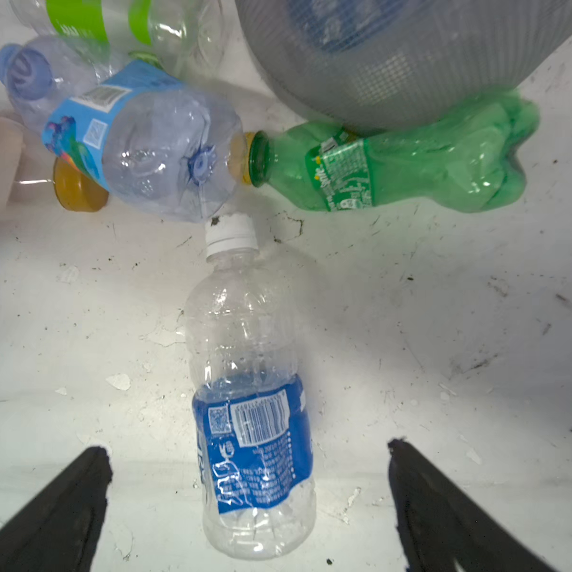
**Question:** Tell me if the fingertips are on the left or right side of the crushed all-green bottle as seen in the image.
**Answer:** left

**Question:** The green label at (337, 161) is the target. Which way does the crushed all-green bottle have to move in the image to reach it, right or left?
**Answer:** left

